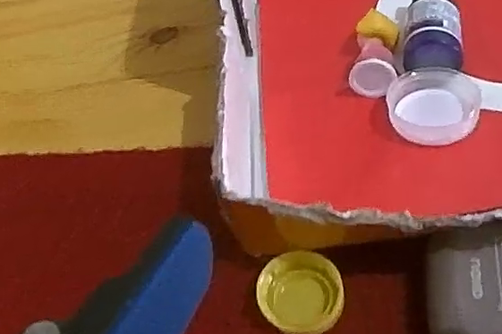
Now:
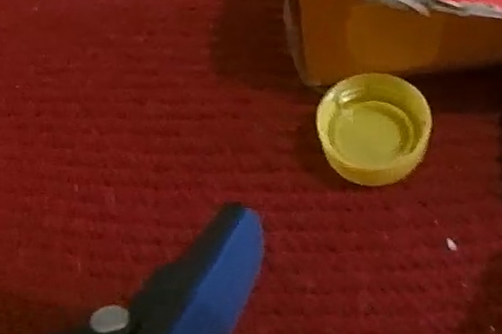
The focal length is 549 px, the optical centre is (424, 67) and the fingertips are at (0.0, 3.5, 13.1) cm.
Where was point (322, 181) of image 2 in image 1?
out of view
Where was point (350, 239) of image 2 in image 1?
out of view
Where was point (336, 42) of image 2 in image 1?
[265, 230]
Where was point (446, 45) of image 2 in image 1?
[349, 234]
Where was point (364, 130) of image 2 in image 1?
[295, 295]
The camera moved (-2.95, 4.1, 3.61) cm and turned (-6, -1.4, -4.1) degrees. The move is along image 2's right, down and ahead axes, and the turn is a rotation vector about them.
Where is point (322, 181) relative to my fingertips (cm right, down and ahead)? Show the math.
In image 1: out of view, so can't triangulate
Depth by eye ≈ 14.6 cm
Right of the camera = (x - centre x) * depth / focal length = (322 - 424) * 14.6 / 549 = -2.7 cm
Down from the camera = (y - centre y) * depth / focal length = (181 - 67) * 14.6 / 549 = 3.0 cm
From the fingertips = (right, down, depth) - fingertips = (-2.7, 3.0, 14.6) - (0.0, 3.5, 13.1) = (-2.7, -0.5, 1.5) cm
Between the fingers? no
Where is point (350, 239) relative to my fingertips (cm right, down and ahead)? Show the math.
In image 1: out of view, so can't triangulate
Depth by eye ≈ 13.6 cm
Right of the camera ≈ -1.9 cm
Down from the camera ≈ 4.5 cm
From the fingertips = (right, down, depth) - fingertips = (-1.9, 4.5, 13.6) - (0.0, 3.5, 13.1) = (-1.9, 1.0, 0.5) cm
Between the fingers? maybe
